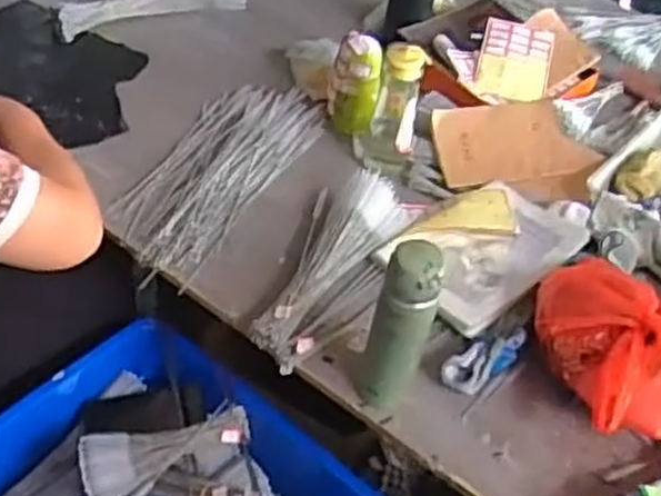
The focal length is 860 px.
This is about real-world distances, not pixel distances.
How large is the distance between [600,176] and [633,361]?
0.369 m

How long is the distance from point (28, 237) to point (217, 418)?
1.054ft

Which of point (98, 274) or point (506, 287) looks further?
point (98, 274)

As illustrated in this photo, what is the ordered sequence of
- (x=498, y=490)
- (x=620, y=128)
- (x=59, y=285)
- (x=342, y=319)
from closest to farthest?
1. (x=498, y=490)
2. (x=342, y=319)
3. (x=59, y=285)
4. (x=620, y=128)

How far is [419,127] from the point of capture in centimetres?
126.4

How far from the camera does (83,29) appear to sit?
4.447ft

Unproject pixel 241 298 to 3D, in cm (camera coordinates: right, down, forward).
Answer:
(-11.0, 6.3, 107.1)

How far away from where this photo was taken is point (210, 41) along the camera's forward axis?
139.2 cm

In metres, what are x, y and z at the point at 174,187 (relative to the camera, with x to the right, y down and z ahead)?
(-0.209, -0.081, 1.162)

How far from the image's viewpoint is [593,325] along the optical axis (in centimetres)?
95.0

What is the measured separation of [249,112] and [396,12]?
0.308m

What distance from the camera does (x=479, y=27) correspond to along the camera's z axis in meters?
1.394

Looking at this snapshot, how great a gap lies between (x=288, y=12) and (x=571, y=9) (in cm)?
51.0

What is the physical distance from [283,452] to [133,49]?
0.672 m

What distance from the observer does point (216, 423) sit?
1.067 m

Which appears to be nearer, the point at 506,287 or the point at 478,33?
the point at 506,287

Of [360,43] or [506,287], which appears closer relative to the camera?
[506,287]

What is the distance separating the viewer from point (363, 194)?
1121 millimetres

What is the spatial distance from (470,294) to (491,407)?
155mm

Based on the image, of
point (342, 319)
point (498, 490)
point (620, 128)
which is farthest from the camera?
point (620, 128)

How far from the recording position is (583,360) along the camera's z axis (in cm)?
95.9

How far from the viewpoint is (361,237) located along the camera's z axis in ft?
3.608

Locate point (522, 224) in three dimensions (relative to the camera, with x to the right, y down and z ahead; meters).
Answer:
(0.259, -0.032, 1.153)
